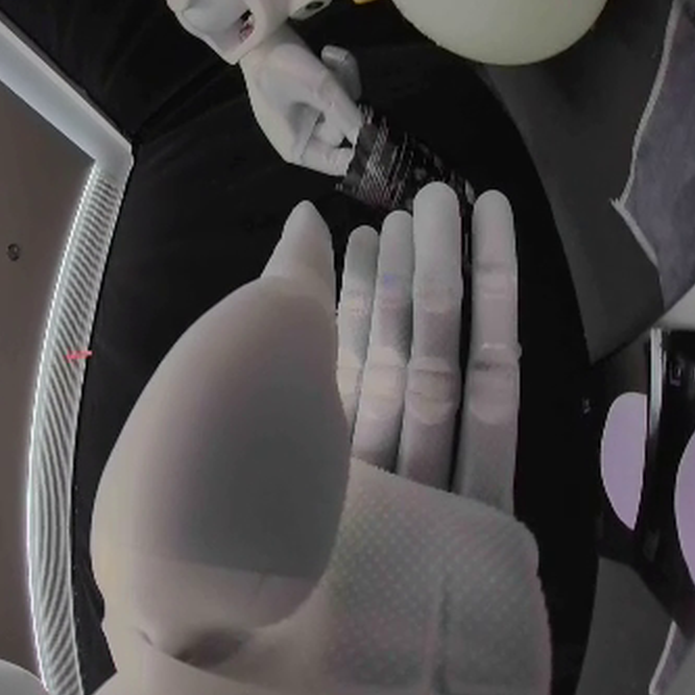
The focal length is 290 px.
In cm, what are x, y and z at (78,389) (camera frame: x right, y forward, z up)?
(-120.8, 90.6, -18.8)

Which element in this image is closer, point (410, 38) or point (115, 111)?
point (410, 38)

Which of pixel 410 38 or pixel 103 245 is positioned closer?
pixel 410 38

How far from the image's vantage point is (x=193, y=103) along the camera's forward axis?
0.98 m

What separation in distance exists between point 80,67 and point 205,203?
0.97m

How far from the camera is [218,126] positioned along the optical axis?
89.8cm

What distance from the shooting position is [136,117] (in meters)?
0.99

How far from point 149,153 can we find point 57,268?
2.173 ft

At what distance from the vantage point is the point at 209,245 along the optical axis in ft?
2.61

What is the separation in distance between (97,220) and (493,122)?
1.63 m

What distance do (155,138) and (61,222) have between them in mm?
597

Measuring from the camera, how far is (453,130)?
24.22 inches

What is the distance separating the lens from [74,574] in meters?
0.77

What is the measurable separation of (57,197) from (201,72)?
0.83 meters

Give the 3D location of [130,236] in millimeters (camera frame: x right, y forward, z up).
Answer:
(-958, 975, 391)

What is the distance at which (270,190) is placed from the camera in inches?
29.59

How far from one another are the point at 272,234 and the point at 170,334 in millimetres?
429

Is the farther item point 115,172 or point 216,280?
point 115,172

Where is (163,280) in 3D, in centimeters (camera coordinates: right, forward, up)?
(-63.9, 84.2, 18.3)

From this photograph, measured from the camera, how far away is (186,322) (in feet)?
2.52

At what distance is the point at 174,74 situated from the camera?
0.89 m
